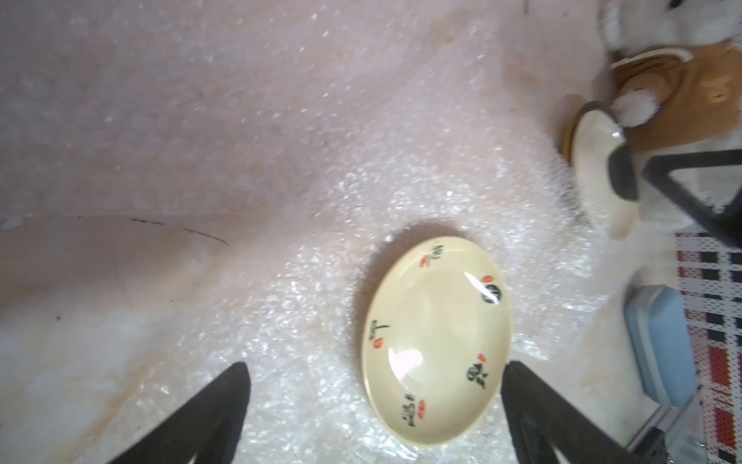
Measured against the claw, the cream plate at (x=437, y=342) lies right.
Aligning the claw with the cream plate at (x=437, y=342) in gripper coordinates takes 0.054 metres to the right and 0.093 metres down.
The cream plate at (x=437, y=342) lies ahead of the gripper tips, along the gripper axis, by 0.096 metres.
